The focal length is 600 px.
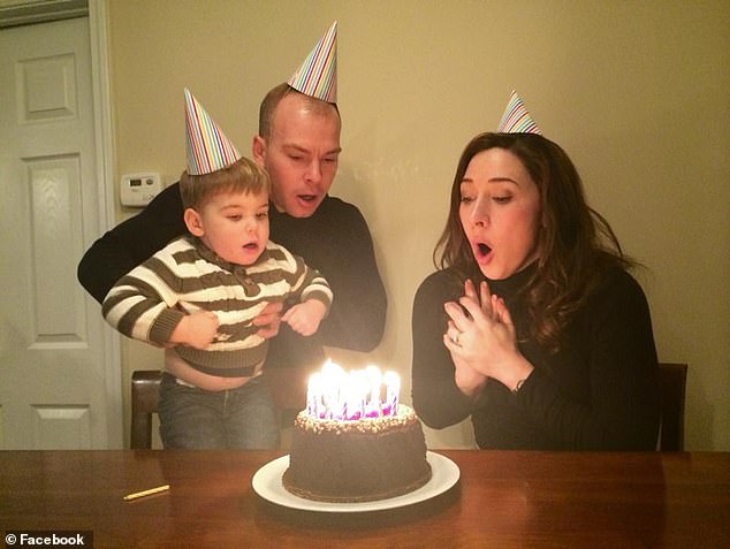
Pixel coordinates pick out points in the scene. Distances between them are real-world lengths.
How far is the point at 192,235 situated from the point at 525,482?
80 cm

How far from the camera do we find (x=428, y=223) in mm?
1448

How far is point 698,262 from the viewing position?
1368 mm

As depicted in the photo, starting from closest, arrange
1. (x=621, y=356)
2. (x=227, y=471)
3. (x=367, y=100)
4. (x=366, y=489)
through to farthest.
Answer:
(x=366, y=489)
(x=227, y=471)
(x=621, y=356)
(x=367, y=100)

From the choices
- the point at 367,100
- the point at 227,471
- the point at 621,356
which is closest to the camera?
the point at 227,471

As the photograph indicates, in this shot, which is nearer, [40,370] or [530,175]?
[530,175]

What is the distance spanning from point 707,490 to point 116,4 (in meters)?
1.67

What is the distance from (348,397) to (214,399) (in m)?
0.49

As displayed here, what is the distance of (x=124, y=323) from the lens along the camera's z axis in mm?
1197

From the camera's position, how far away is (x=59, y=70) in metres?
1.61

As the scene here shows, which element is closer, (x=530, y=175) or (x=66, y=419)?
(x=530, y=175)

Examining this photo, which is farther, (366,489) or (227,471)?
(227,471)

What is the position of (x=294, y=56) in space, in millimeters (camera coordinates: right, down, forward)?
(-175, -537, 1489)

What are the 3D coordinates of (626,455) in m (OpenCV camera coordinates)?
(0.47, 0.32, 1.08)

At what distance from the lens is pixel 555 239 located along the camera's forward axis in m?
1.28

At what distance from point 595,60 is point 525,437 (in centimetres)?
87

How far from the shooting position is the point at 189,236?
4.16 ft

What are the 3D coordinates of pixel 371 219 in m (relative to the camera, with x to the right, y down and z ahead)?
(0.02, -0.13, 1.47)

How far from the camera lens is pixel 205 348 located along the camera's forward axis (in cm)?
126

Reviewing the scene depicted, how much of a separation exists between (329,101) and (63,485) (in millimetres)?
928

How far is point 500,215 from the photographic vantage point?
4.22ft

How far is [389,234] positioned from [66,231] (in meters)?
0.86

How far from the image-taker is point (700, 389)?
140 cm
